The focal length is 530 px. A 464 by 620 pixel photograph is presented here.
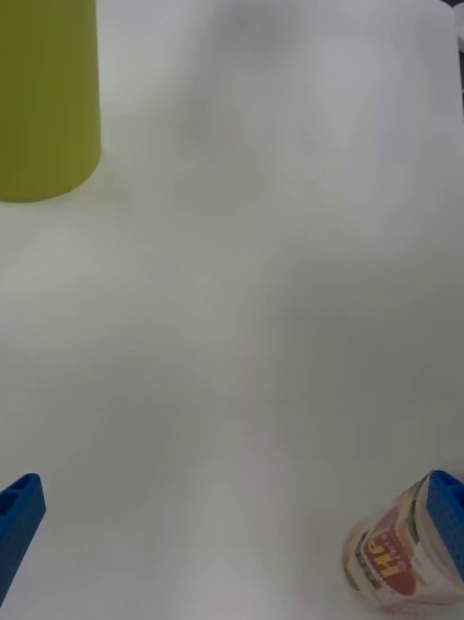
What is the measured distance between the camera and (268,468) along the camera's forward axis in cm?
41.0

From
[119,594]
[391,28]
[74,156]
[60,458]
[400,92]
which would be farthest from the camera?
[391,28]

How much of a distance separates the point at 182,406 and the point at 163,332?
7.4cm

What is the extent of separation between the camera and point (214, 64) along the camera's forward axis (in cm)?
71.5

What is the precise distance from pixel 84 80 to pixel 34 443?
0.323 m

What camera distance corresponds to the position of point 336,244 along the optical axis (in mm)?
551

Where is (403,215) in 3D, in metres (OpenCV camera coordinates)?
(0.191, -0.105, 0.585)

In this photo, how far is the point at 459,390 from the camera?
0.465 metres

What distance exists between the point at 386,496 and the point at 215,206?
33.6cm

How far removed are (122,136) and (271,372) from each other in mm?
341

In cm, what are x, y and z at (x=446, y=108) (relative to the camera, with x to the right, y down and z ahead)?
(28.6, -26.9, 70.7)

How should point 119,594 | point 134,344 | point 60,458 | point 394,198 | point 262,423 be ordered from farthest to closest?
point 394,198
point 134,344
point 262,423
point 60,458
point 119,594

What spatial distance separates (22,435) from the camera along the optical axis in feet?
1.340

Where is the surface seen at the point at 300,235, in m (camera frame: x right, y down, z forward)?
(0.072, -0.078, 0.554)

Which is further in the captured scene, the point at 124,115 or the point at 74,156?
the point at 124,115

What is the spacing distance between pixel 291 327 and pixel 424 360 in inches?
5.00

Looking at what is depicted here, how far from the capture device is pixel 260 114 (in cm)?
66.5

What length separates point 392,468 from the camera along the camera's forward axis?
1.370ft

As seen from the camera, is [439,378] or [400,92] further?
[400,92]

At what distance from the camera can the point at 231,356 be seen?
465 mm

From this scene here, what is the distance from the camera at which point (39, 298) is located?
0.483 metres

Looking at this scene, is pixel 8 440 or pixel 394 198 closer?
pixel 8 440

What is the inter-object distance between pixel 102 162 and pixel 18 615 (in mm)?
446
